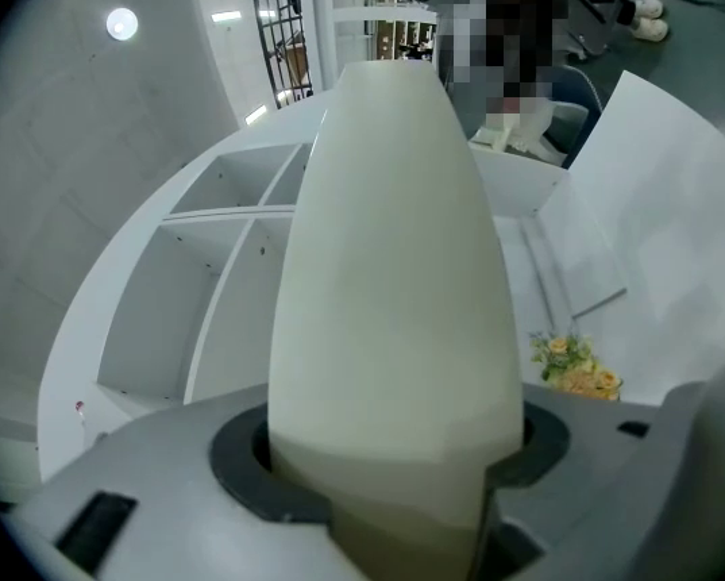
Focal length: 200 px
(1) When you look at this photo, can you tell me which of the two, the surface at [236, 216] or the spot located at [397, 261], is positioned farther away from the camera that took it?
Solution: The surface at [236, 216] is further away.
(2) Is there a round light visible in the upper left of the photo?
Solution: Yes, a round light is visible in the upper left.
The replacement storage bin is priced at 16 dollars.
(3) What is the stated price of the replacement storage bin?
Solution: The replacement storage bin is priced at 16 dollars.
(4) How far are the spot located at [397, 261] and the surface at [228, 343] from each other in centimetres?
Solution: 35.5 centimetres
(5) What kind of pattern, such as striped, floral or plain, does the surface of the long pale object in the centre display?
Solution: Plain
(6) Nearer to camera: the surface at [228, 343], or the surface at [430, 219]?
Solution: The surface at [430, 219] is closer to the camera.
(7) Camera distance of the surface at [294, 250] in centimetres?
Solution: Somewhere near 6.6 centimetres.
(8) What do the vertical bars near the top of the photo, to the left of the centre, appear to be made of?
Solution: Dark metal
